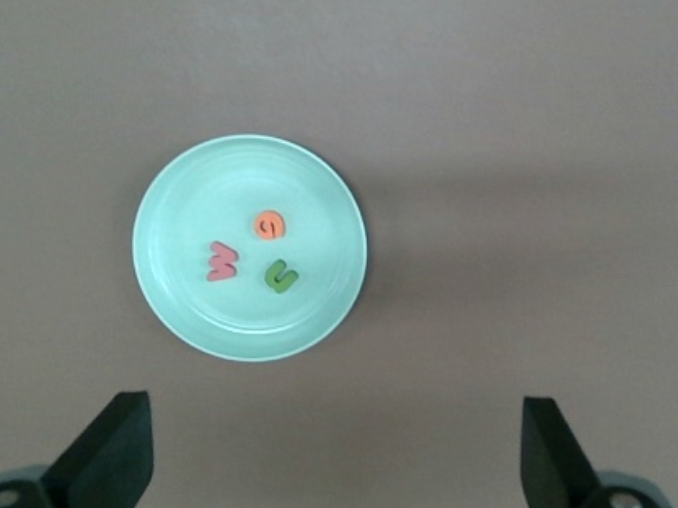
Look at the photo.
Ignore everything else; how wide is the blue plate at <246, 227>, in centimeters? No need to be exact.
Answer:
20
